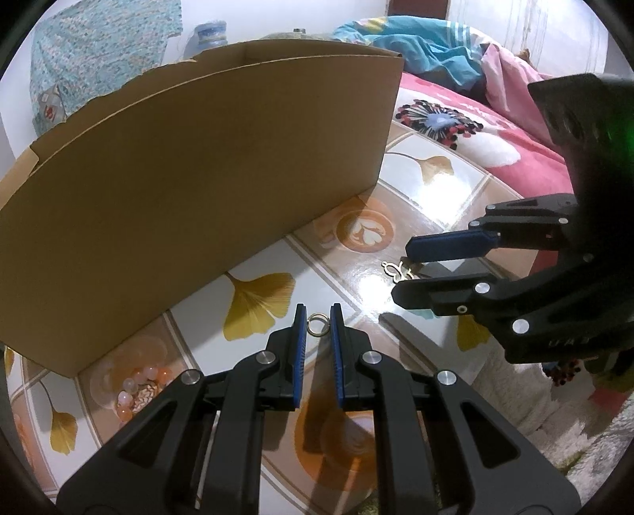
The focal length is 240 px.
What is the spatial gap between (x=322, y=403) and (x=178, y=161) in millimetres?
121

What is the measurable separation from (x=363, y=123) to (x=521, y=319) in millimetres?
132

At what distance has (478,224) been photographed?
4.91 inches

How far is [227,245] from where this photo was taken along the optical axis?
0.415ft

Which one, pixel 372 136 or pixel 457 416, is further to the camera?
pixel 372 136

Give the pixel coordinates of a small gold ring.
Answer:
[317, 329]

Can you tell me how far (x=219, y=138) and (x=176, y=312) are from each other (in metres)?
0.102

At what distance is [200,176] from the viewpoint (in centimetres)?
8.6

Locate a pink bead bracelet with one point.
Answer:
[139, 386]

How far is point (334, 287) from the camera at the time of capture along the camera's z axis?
14.0 centimetres

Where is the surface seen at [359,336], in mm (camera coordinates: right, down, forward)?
(16, 34, 94)

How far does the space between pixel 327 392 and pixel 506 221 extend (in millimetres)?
137

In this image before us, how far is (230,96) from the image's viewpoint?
70 millimetres

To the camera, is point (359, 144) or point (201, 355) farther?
point (359, 144)

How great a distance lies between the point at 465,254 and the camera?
12.6 cm

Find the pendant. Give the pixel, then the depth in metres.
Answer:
[396, 271], 0.148 metres

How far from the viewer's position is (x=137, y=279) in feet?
0.306

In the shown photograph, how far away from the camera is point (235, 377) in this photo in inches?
2.60

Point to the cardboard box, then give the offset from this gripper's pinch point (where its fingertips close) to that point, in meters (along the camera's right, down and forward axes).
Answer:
(198, 178), offset (-0.048, -0.064, -0.045)

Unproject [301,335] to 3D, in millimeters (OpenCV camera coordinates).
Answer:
(-7, 33, 93)

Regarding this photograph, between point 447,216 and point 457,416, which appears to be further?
point 447,216
